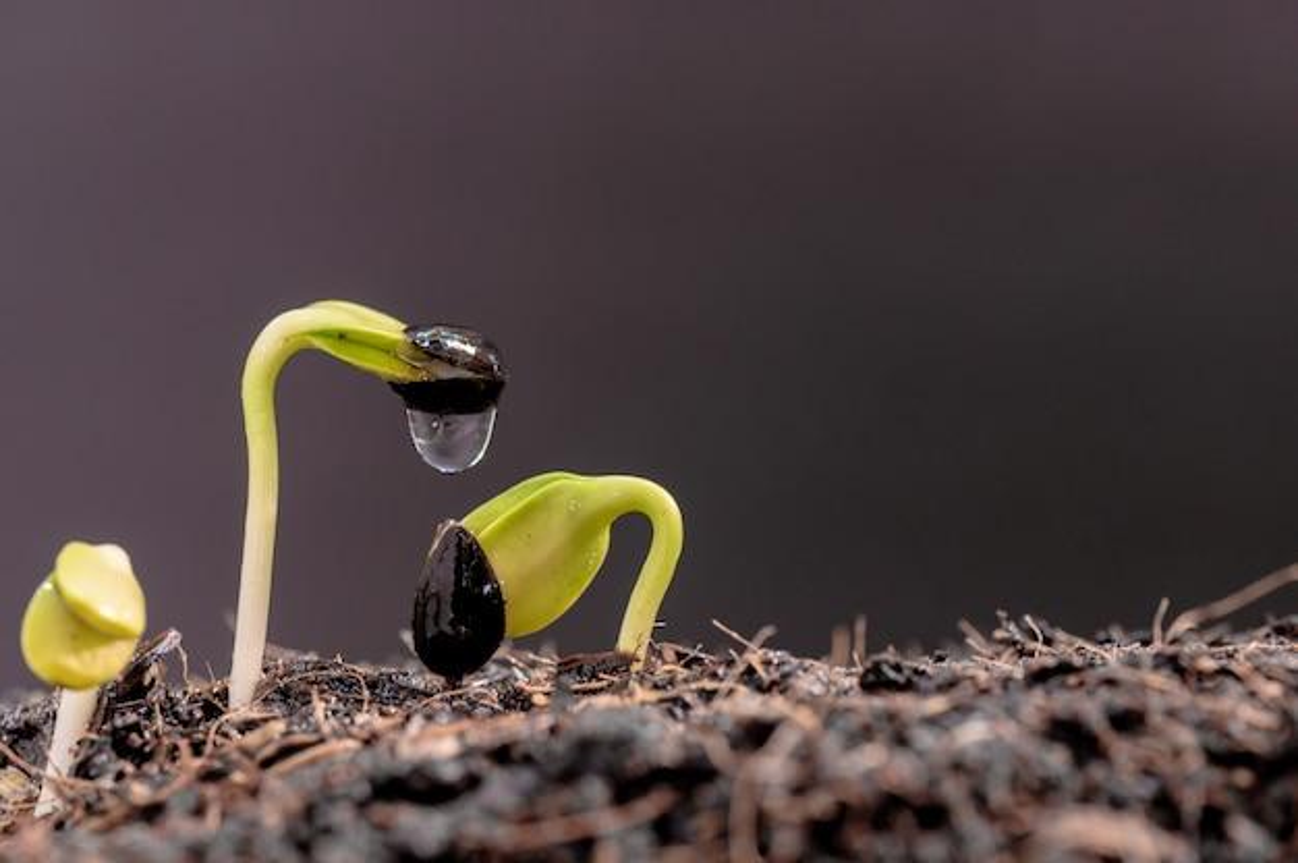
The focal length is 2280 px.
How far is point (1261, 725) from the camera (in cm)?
11.6
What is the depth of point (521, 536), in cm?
14.8
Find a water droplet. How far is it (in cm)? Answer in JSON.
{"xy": [450, 436], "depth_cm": 14.7}
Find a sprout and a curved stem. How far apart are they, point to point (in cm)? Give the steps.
Sprout: pixel (392, 355), depth: about 14.5 cm
Curved stem: pixel (264, 457), depth: about 14.6 cm
Difference across the image: about 1.1 cm
Depth difference = 14.6 - 14.5 = 0.1 cm
Total distance = sqrt(difference across the image^2 + depth difference^2) = sqrt(1.1^2 + 0.1^2) = 1.1 cm
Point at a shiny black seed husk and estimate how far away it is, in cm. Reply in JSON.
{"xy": [457, 604], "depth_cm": 14.5}
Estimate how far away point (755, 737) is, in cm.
11.5
